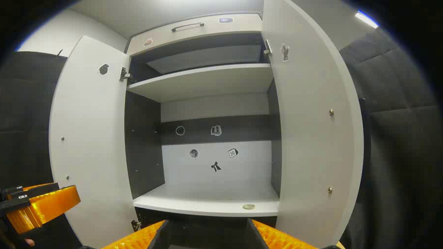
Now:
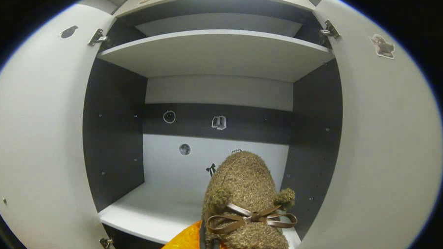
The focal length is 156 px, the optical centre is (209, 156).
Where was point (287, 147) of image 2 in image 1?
[269, 142]
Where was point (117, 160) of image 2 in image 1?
[145, 162]
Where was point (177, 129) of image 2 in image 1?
[187, 139]
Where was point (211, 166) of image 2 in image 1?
[215, 163]
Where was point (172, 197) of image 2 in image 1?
[188, 188]
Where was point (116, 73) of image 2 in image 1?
[139, 101]
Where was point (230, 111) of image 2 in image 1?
[223, 121]
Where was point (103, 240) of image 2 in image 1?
[133, 222]
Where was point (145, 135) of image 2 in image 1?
[163, 146]
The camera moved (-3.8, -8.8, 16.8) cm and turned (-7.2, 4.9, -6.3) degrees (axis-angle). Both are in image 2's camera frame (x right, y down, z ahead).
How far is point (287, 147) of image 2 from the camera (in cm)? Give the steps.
Match in image 1: (269, 142)
Lens distortion: too large to triangulate
Depth by eye ~ 46.0 cm
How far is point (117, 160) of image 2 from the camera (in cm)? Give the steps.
Match in image 1: (145, 162)
Lens distortion: too large to triangulate
Depth by eye ~ 39.1 cm
